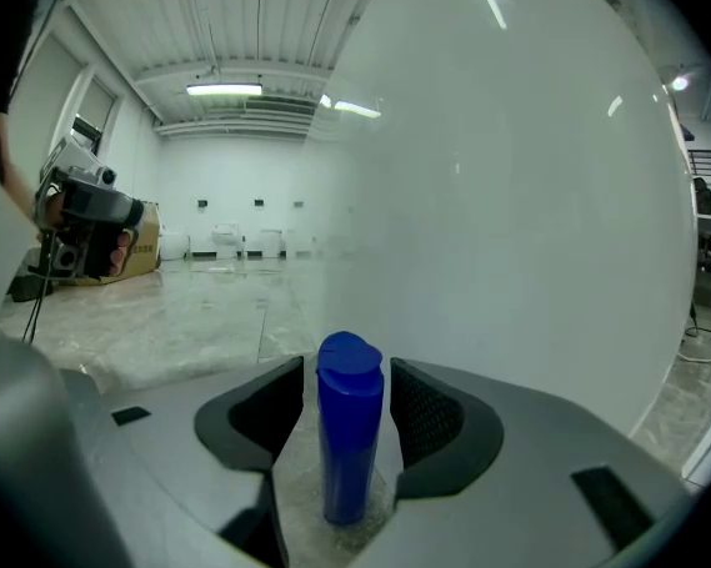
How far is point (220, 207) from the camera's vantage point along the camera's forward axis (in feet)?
9.768

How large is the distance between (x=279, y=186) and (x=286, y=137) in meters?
1.111

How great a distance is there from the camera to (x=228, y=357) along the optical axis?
342 mm

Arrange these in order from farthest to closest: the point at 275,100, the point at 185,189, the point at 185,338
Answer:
the point at 185,189 > the point at 275,100 > the point at 185,338

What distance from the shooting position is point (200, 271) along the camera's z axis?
1.352m

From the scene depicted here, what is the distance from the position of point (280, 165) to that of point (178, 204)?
221.5 cm

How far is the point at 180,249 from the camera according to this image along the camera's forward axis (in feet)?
8.265

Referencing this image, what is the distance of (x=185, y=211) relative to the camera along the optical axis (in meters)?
2.698

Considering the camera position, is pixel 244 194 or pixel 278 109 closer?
pixel 278 109

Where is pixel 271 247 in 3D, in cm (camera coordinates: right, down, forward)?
(-141.1, -60.1, 296.3)

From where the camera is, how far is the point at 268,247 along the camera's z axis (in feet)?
9.699

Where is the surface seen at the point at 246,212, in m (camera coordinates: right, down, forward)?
(-2.126, -1.373, 3.200)

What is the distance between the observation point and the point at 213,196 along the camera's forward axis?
9.402 feet

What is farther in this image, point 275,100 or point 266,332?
point 275,100

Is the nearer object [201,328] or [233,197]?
[201,328]

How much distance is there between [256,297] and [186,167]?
13.333 ft

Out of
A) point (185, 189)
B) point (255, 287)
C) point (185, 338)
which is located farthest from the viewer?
point (185, 189)

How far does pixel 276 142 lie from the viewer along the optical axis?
3.087 meters

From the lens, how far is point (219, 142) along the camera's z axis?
2.638 m

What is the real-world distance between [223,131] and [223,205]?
1554 mm

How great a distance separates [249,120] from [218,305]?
12.441 feet

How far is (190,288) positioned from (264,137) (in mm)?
3833

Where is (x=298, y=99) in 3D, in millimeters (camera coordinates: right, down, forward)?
(-916, -2989, 2166)
